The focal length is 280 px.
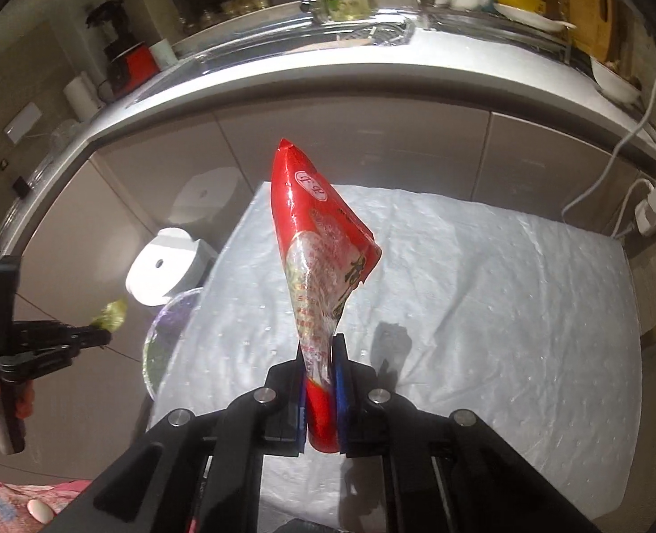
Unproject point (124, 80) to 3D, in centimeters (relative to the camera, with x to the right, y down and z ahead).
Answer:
(-80.5, -75.5, 67.8)

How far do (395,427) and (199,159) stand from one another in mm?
617

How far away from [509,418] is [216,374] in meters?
0.293

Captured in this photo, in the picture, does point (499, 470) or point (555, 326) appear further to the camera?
point (555, 326)

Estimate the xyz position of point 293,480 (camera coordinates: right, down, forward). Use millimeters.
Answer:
(-30, 189, 189)

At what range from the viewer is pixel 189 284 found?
73.8cm

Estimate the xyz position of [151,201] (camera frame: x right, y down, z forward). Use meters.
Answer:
(-0.564, -0.212, 0.737)

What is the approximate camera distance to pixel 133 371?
81.9 centimetres

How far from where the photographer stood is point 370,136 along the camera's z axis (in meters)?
0.380

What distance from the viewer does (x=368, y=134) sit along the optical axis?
378 mm

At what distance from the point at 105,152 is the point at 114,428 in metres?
0.994

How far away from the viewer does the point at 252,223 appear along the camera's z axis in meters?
0.364

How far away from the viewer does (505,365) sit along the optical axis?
0.210 metres

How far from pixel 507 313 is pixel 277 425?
0.261 metres

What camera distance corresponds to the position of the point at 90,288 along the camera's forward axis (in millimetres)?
632

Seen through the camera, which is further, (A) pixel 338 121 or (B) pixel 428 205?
(A) pixel 338 121

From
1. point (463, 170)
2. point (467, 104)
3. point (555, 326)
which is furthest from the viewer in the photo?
point (463, 170)

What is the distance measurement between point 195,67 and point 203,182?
0.537m

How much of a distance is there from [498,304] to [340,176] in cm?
33.7

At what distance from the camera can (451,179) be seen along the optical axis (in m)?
0.395

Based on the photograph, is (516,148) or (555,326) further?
(516,148)

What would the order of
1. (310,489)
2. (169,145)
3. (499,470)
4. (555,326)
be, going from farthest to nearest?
(169,145)
(555,326)
(310,489)
(499,470)

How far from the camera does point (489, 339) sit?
22.7 cm
